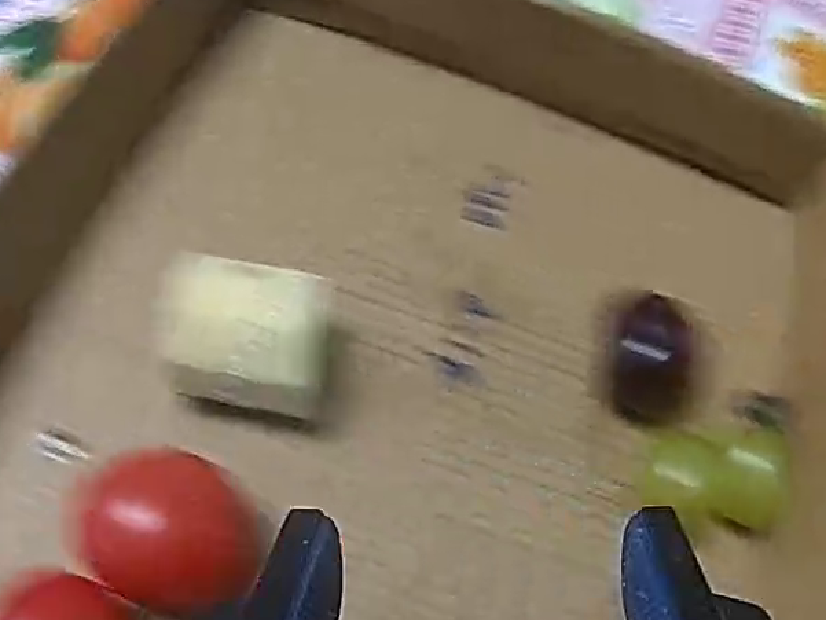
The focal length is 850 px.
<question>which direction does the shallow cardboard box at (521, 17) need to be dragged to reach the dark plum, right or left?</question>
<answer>right</answer>
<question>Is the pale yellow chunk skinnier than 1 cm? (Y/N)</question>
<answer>N.</answer>
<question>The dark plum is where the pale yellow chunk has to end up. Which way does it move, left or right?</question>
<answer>right</answer>
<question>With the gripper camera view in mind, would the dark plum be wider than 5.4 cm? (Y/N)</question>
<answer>N.</answer>
